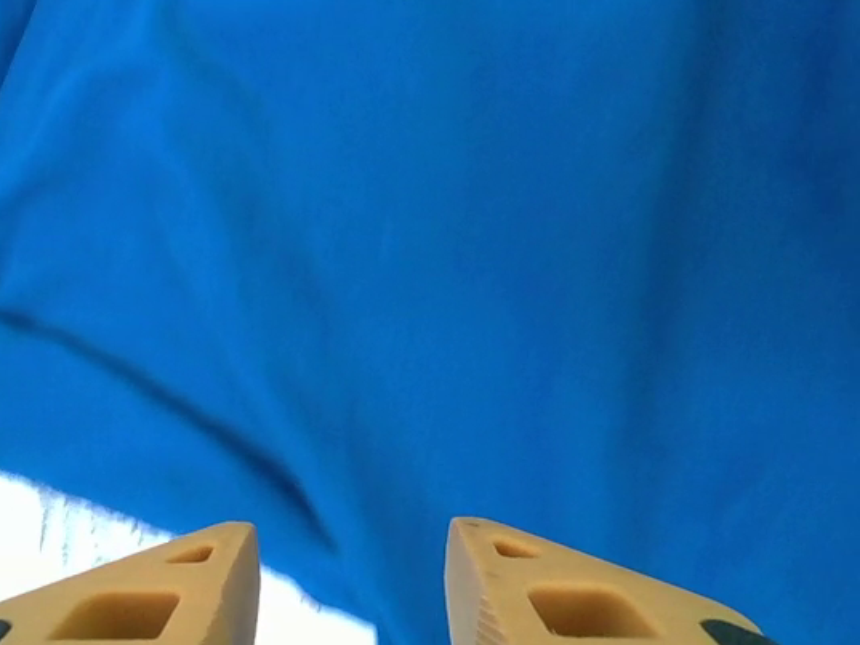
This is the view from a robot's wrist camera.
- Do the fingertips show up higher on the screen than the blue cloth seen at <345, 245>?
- no
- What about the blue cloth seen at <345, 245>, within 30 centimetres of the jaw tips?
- yes
